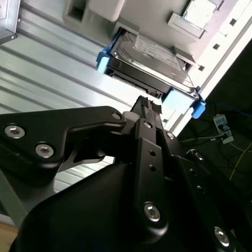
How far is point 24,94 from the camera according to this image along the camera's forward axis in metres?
0.403

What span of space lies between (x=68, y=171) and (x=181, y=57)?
379 mm

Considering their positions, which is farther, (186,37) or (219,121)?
(219,121)

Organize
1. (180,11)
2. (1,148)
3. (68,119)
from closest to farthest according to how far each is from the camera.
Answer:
(1,148) → (68,119) → (180,11)

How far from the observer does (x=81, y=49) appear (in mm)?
346

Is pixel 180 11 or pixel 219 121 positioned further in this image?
pixel 219 121

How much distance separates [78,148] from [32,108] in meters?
0.362

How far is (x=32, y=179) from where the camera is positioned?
0.070 m

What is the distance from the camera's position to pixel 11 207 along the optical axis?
68mm

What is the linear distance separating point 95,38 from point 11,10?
0.412 feet

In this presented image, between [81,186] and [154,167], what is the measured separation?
1.20 inches

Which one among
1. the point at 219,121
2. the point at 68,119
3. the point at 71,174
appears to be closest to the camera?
the point at 68,119

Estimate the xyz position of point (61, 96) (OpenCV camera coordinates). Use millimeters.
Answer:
(-122, -56, 398)

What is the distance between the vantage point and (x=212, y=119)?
1.322m

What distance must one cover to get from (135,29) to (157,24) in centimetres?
4.1

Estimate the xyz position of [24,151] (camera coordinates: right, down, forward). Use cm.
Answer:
(-3.3, 0.8, 6.8)

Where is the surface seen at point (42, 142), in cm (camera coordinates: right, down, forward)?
(-2.9, 0.6, 7.4)

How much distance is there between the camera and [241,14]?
0.296 metres

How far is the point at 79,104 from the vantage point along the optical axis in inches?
15.96

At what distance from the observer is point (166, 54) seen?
0.278 m

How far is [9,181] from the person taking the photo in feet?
0.224

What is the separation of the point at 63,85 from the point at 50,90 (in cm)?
2.8

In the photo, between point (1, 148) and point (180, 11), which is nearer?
point (1, 148)
